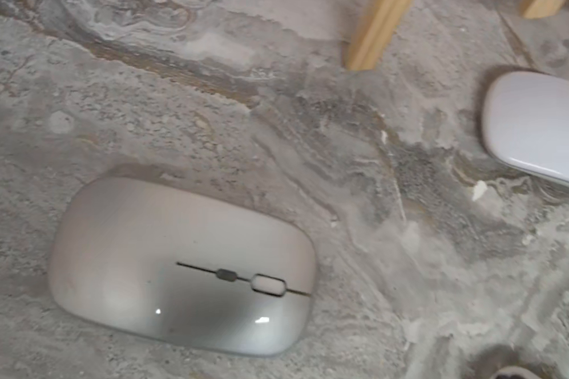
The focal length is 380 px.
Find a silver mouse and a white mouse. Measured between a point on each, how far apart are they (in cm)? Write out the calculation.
Silver mouse: pixel (176, 267), depth ≈ 15.0 cm
White mouse: pixel (560, 131), depth ≈ 20.1 cm
Gap in the image plane ≈ 19.1 cm
Depth gap = 20.1 − 15.0 = 5.1 cm
Distance = √(gap in the image plane² + depth gap²) = √(19.1² + 5.1²) = 19.8 cm
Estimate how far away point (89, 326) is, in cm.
16.0
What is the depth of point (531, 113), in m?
0.202
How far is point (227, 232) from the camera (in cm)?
15.8
